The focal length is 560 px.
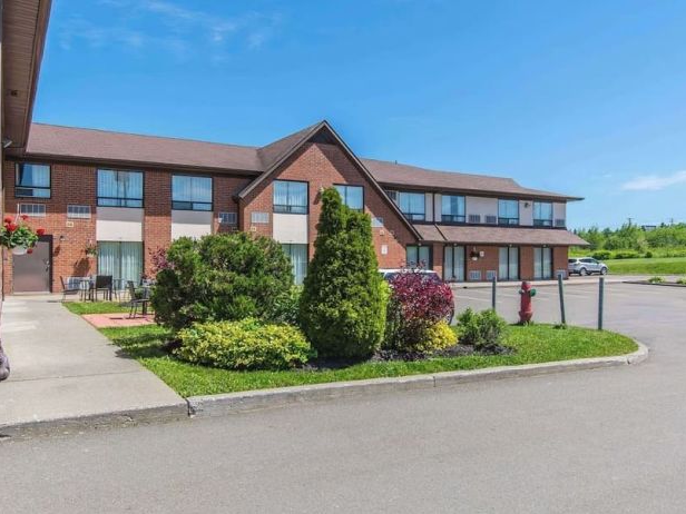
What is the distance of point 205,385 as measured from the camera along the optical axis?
20.4 ft

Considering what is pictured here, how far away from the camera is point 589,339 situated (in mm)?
10138

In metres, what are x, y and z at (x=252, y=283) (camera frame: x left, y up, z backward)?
(1.36, -0.39, -8.32)

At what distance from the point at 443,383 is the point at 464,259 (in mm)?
29504

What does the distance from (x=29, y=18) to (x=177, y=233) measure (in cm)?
1783

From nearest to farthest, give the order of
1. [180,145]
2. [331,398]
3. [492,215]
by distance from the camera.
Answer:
[331,398] < [180,145] < [492,215]

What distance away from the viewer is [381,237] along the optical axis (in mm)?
29518

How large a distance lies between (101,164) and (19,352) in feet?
54.4

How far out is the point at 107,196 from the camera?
921 inches

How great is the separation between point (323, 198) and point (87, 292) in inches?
609

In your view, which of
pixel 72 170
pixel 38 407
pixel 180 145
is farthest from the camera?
pixel 180 145

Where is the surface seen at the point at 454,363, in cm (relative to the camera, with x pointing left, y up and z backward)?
(-155, -147, -773)

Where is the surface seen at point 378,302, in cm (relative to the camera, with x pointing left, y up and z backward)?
(-48, -62, -769)

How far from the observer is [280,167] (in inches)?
1043

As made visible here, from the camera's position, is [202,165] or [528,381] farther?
[202,165]

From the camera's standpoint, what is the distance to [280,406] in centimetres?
607

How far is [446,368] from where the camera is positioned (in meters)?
7.49

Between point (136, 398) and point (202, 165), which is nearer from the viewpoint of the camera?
point (136, 398)

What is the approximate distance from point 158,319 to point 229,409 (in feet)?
10.5

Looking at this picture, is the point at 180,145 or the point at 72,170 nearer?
the point at 72,170

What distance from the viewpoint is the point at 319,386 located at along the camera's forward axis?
639cm

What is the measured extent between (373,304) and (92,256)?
18755mm

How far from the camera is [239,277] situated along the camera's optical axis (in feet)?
27.1
